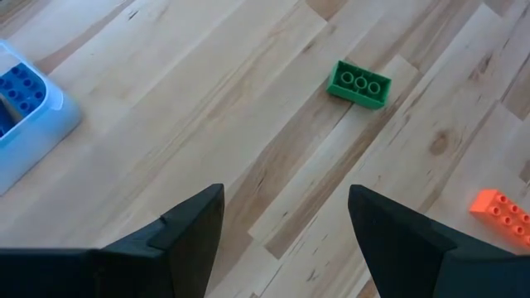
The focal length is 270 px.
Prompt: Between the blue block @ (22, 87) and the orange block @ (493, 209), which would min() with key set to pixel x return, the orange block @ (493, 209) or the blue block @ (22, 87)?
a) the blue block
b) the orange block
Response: a)

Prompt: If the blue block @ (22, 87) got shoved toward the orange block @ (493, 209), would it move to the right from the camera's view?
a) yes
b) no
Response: a)

